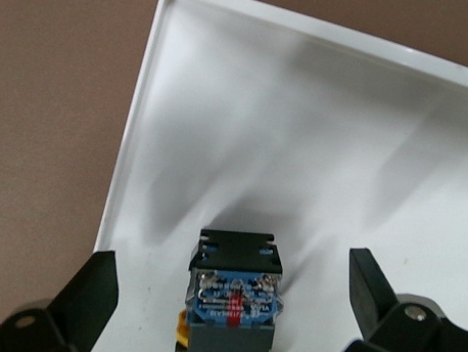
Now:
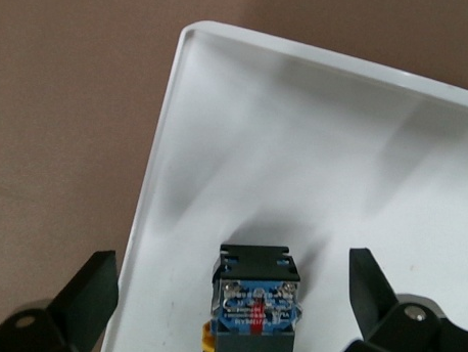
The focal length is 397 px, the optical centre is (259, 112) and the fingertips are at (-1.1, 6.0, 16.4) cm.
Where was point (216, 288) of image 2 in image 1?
[192, 277]
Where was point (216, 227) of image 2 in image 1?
[197, 210]
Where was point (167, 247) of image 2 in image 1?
[143, 230]
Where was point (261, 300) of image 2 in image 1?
[239, 292]
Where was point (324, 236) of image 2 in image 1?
[313, 227]
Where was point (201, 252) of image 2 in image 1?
[180, 236]
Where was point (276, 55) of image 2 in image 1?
[269, 26]
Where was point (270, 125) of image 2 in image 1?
[261, 105]
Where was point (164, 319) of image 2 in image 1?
[140, 304]
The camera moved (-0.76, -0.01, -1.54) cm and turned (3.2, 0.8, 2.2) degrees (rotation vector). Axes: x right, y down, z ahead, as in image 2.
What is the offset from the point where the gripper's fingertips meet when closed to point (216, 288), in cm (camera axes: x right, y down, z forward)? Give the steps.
In image 1: (192, 277)
Lens distortion: small
With the camera's turn undone = (192, 277) rotated by (-3.2, -0.8, -2.2) degrees = (191, 307)
Shift in x = 191 - 216 = -25 px
Pixels from centre = 191 - 259 = -68 px
Depth = (focal length * move right - pixels from centre * move ahead) / shift = (397 * (-0.76) - (-68) * (-1.54)) / (-25) = (-301.72 - 104.72) / (-25) = -406.44 / (-25) = 16.3 cm
Right of the camera = (x - centre x) * depth / focal length = (216 - 259) * 16.3 / 397 = -1.8 cm
Down from the camera = (y - centre y) * depth / focal length = (288 - 112) * 16.3 / 397 = 7.2 cm
Offset = (right, down, depth) - fingertips = (-1.8, 7.2, 16.3) - (-1.1, 6.0, 16.4) = (-0.7, 1.2, -0.1) cm
Would the fingertips close on that exact spot? maybe
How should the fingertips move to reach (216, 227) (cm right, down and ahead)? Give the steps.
In image 1: (197, 210)
Lens distortion: small
With the camera's turn undone = (197, 210) rotated by (-3.2, -0.8, -2.2) degrees = (195, 237)
Shift in x = 195 - 216 = -21 px
Pixels from centre = 195 - 259 = -64 px
Depth = (focal length * move right - pixels from centre * move ahead) / shift = (397 * (-0.76) - (-64) * (-1.54)) / (-21) = (-301.72 - 98.56) / (-21) = -400.28 / (-21) = 19.1 cm
Right of the camera = (x - centre x) * depth / focal length = (216 - 259) * 19.1 / 397 = -2.1 cm
Down from the camera = (y - centre y) * depth / focal length = (227 - 112) * 19.1 / 397 = 5.5 cm
Offset = (right, down, depth) - fingertips = (-2.1, 5.5, 19.1) - (-1.1, 6.0, 16.4) = (-1.0, -0.5, 2.7) cm
Would the fingertips close on that exact spot? no
